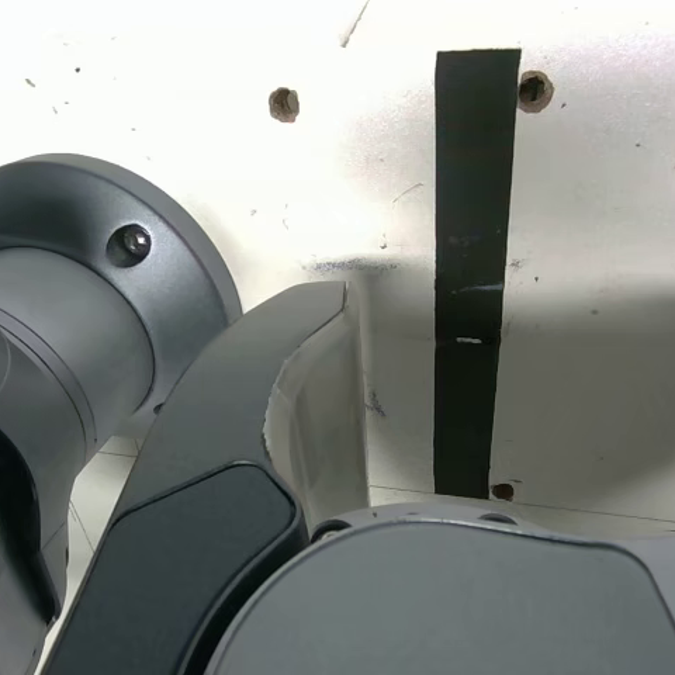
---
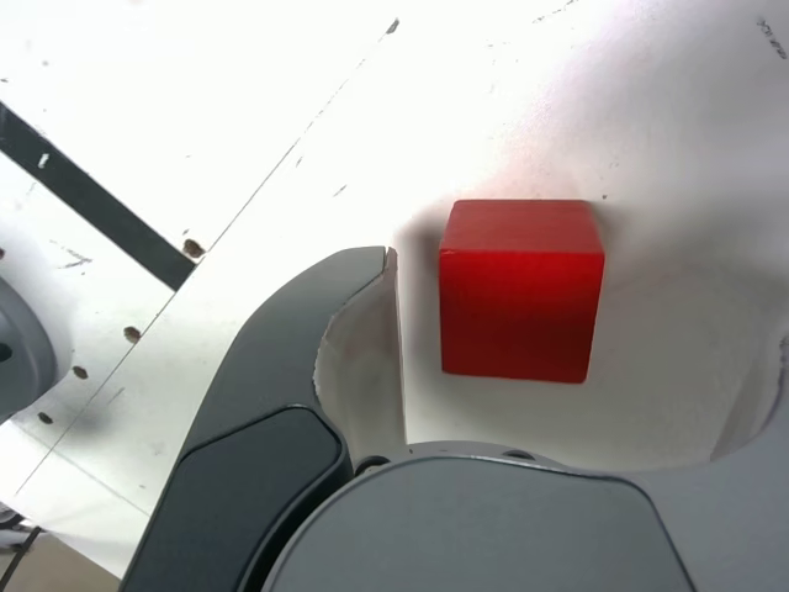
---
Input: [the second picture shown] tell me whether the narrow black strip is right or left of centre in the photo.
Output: Left
